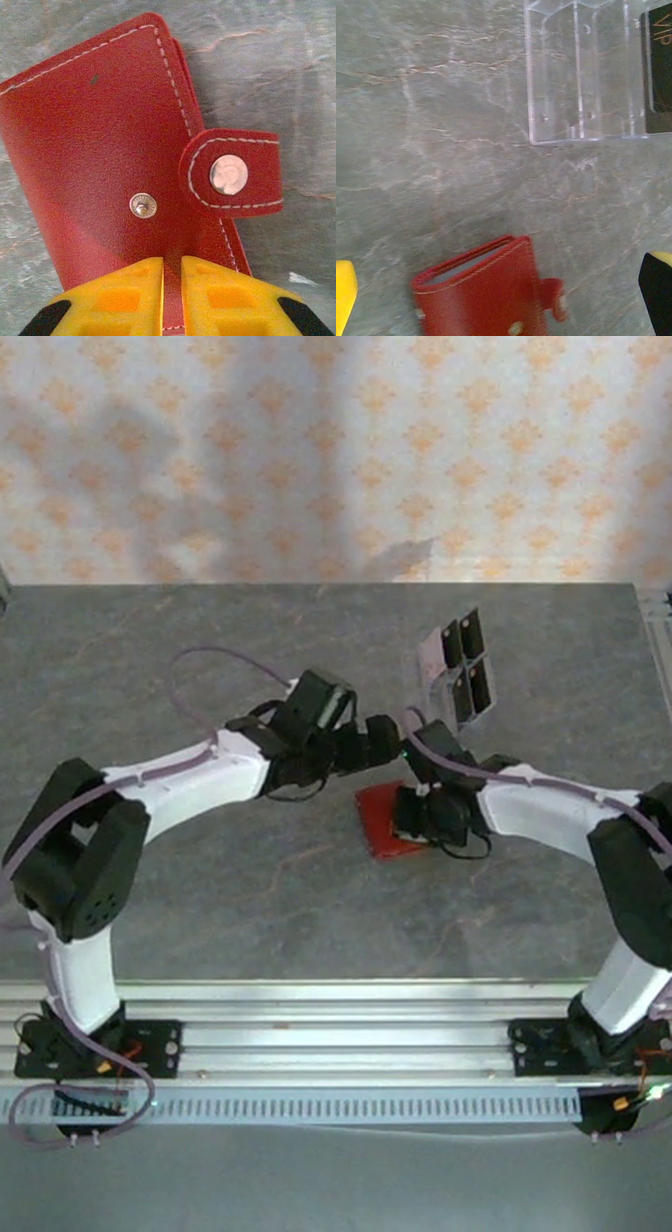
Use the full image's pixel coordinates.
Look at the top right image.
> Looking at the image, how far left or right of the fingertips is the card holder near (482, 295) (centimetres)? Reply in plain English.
From here, 0.8 centimetres to the left.
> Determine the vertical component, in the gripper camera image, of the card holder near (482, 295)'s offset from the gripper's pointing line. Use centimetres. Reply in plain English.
6.3 centimetres down in the wrist view.
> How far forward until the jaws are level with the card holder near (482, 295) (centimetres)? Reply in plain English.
4.0 centimetres or so.
